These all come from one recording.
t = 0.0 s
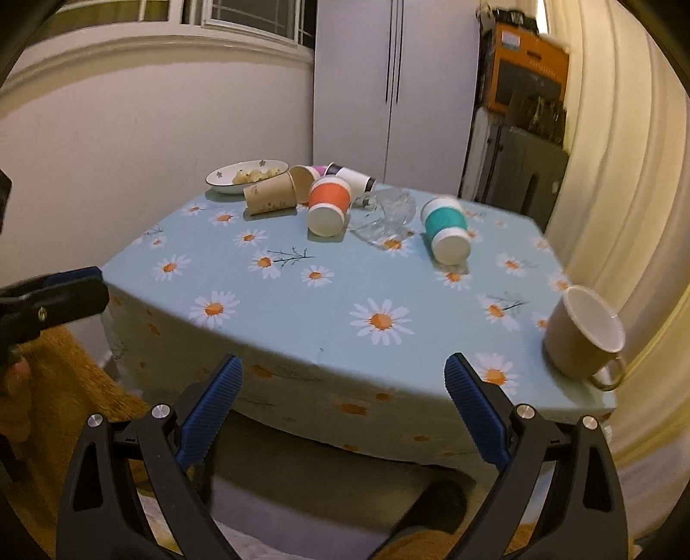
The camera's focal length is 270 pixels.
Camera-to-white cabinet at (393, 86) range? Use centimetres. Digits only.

124.3

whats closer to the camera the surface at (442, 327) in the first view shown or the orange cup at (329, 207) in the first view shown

surface at (442, 327) in the first view shown

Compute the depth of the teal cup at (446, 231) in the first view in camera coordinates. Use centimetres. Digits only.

33.1

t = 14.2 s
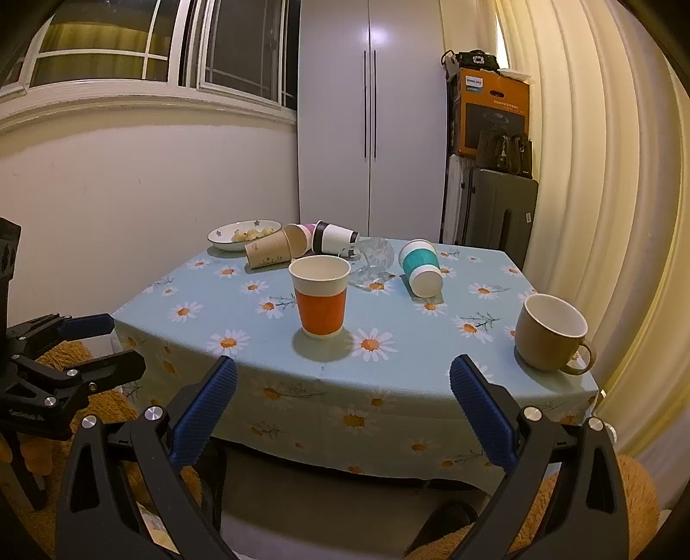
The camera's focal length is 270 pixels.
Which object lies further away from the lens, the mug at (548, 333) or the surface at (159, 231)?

surface at (159, 231)

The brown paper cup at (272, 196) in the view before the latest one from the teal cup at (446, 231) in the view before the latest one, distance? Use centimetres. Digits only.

29.2

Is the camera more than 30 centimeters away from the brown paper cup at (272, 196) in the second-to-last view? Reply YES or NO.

YES.

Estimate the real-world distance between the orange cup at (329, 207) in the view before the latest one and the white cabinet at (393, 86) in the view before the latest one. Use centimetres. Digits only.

143.6

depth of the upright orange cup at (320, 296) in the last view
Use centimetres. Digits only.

29.9

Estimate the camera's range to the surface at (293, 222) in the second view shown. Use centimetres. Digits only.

187.2

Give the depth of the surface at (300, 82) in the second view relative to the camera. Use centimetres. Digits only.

142.3

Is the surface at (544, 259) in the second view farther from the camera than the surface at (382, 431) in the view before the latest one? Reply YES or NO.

YES.

